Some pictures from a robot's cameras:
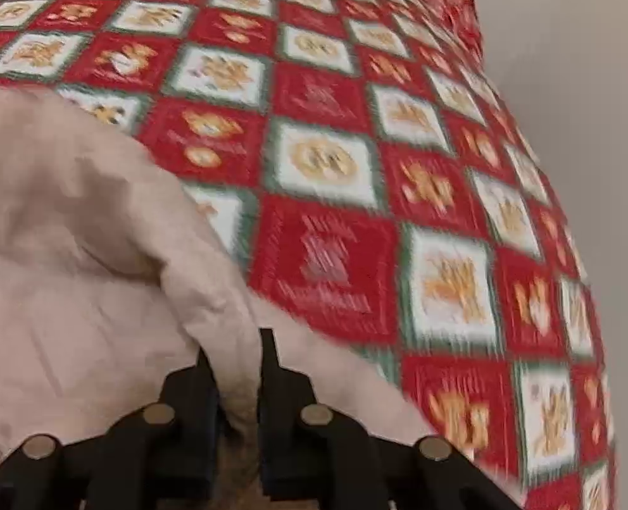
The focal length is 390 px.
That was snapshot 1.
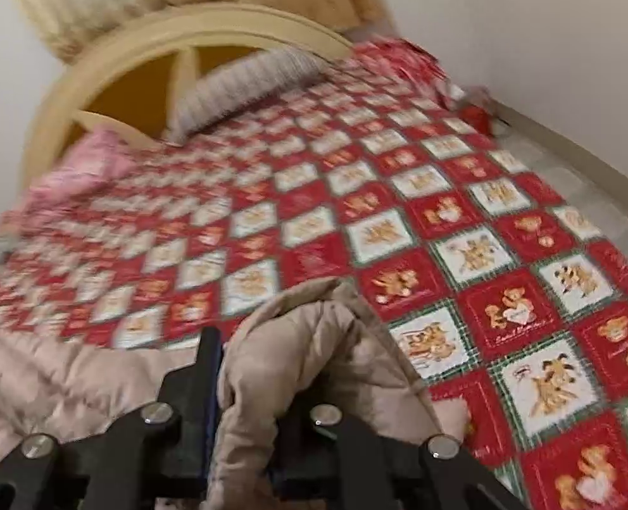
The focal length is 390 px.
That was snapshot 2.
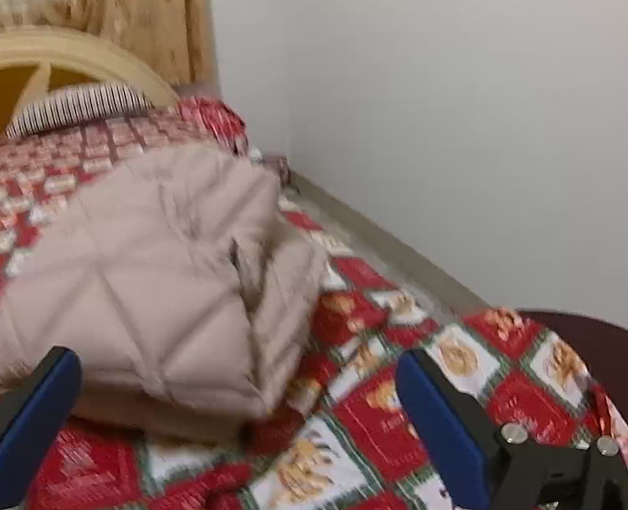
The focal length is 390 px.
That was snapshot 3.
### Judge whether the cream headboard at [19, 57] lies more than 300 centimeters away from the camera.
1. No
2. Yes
1

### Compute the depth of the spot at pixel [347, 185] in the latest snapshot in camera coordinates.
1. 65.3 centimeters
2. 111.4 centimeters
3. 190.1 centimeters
3

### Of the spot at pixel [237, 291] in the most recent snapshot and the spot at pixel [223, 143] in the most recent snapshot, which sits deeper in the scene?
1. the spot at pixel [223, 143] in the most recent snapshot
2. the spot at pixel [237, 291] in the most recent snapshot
1

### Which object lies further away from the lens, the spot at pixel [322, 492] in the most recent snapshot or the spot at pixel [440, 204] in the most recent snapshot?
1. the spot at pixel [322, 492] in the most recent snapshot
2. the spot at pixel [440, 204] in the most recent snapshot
2

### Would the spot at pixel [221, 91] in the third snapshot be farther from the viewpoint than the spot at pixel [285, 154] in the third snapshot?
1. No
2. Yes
1

